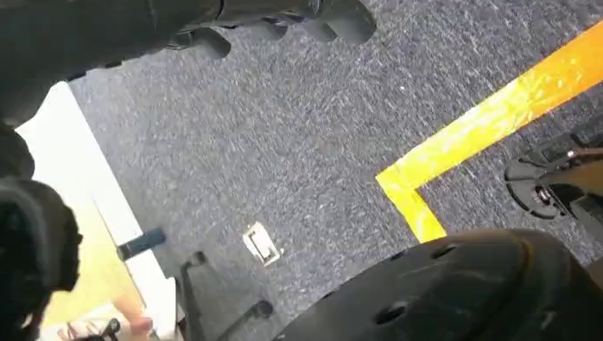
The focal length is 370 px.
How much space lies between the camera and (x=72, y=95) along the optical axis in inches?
72.95

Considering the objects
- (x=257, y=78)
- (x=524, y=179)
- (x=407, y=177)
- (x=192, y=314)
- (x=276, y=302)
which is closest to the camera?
(x=524, y=179)

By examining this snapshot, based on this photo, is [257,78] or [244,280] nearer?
[257,78]

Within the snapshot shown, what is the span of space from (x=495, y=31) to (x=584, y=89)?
0.445 ft

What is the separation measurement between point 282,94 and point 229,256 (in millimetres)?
647

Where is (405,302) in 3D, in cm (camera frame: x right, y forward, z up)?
(2.4, 8.8, -3.1)

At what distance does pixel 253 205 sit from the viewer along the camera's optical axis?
42.21 inches

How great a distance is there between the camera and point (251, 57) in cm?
88.7

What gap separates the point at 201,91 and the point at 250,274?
59.4 centimetres

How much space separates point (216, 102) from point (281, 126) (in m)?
0.26

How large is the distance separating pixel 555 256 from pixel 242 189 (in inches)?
40.53

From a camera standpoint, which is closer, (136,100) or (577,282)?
(577,282)

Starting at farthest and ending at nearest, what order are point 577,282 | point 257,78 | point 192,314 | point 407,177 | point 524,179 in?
point 192,314
point 257,78
point 407,177
point 524,179
point 577,282

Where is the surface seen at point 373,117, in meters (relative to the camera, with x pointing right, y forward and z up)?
(0.136, 0.711, 0.101)

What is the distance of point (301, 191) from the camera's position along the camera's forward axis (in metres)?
0.92

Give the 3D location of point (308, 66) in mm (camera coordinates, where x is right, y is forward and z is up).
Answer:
(14, 776, 220)

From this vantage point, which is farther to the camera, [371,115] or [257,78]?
[257,78]

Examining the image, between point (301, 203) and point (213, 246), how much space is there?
52.1cm

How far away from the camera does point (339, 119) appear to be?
0.77 meters

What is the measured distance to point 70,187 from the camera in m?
1.67

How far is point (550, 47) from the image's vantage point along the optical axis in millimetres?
492

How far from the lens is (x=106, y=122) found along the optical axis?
1.67 metres

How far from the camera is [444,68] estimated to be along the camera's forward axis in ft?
1.95
